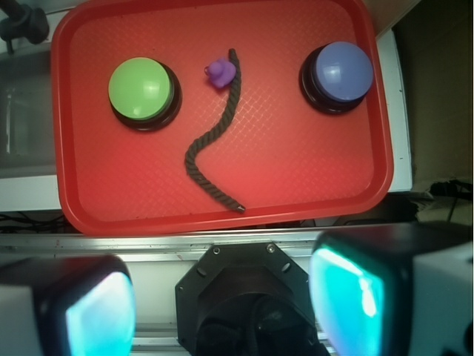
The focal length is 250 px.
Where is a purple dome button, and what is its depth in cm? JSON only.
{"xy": [338, 72], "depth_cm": 27.3}
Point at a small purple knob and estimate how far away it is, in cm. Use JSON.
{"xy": [221, 72], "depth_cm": 27.6}
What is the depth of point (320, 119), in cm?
30.6
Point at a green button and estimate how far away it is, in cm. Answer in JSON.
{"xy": [141, 87], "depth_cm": 26.4}
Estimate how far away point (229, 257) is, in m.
0.27
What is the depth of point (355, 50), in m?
0.28
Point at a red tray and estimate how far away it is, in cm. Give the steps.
Pixel: (311, 186)
Opposite edges: (54, 121), (385, 103)
Size in the image = √((385 - 54)² + (121 - 103)²) = 331 px
True size ≈ 41.1 cm
Depth = focal length × true size / size in the image = 250 × 41.1 / 331 = 31.0 cm
